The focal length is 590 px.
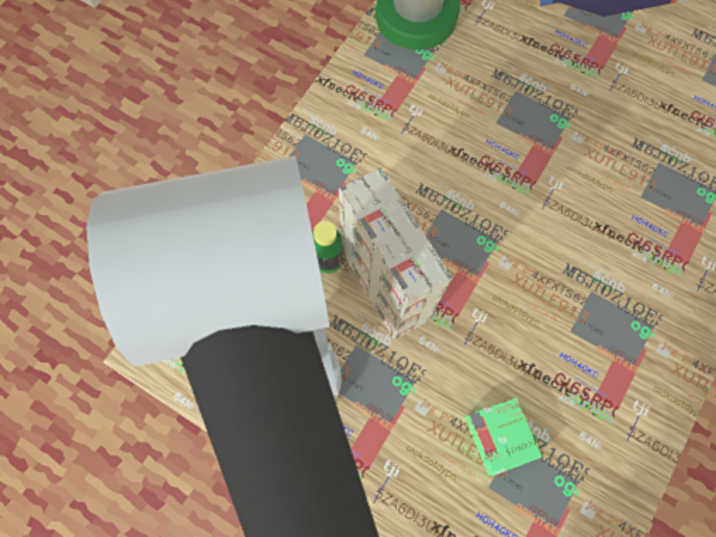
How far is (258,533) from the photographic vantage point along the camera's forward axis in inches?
13.11

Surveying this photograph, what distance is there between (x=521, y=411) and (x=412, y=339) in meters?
0.176

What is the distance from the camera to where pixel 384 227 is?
0.683m

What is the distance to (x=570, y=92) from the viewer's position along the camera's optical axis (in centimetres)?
99.3

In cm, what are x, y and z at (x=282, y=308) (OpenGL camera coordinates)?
(-4.0, -2.1, -31.0)

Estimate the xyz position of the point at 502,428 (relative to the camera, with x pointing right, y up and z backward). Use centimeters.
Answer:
(19.3, -21.3, -78.0)

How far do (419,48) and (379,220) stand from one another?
45.8 cm

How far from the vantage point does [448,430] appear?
31.78 inches

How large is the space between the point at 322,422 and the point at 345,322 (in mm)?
520

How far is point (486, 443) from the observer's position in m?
0.773

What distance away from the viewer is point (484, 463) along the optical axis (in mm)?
788

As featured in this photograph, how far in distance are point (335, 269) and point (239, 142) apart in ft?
3.098

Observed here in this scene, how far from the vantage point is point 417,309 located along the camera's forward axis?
732 mm

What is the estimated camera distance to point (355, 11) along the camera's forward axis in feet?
6.058

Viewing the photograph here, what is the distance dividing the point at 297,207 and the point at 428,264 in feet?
1.258

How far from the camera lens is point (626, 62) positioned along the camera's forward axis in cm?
101.4

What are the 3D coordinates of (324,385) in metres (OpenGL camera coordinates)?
(-0.020, -0.070, -0.345)
